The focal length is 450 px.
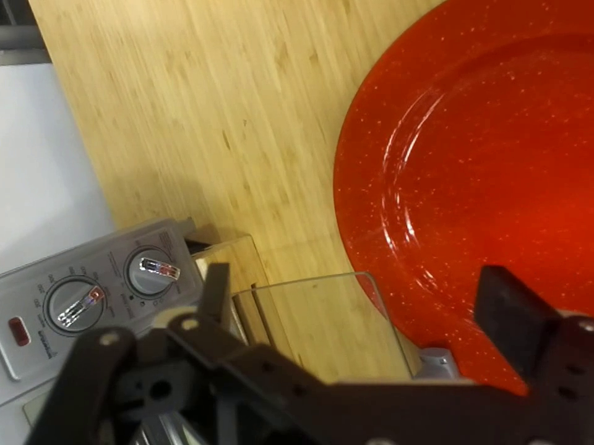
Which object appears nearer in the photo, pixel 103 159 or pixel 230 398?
pixel 230 398

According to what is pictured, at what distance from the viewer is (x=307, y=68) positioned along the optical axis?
0.35 m

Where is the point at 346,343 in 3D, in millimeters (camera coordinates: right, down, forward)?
(44, 109, 412)

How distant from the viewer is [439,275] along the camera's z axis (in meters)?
0.33

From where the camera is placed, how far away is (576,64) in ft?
0.83

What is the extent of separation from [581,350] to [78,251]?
31.6 centimetres

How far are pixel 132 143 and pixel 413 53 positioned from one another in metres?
0.34

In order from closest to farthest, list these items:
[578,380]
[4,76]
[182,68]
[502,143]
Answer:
[578,380] < [502,143] < [182,68] < [4,76]

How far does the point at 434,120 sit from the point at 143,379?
0.848 feet

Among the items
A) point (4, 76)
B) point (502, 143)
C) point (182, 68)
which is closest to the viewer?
point (502, 143)

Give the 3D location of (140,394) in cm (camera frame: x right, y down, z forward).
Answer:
(-3.8, 4.2, 10.9)

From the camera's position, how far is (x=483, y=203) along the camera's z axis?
1.000 ft

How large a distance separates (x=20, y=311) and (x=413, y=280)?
0.912ft

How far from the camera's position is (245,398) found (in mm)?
88

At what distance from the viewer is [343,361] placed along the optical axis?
16.57 inches

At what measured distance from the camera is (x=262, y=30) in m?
0.37

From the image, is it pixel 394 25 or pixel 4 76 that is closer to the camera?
pixel 394 25

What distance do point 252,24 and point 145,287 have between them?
9.02 inches

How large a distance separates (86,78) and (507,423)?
1.848ft

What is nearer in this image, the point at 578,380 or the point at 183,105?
the point at 578,380

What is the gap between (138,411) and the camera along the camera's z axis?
0.362 feet

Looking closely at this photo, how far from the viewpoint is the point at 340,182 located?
34.5 cm

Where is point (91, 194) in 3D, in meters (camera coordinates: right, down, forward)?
(-0.301, -0.041, 0.649)
